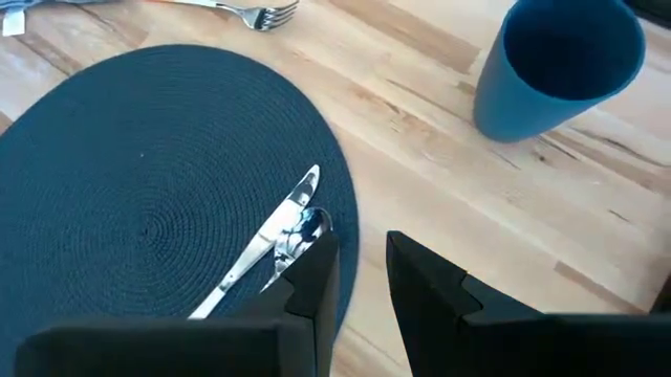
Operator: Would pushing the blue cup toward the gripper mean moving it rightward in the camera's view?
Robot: No
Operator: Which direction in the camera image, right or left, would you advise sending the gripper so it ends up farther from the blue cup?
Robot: Left
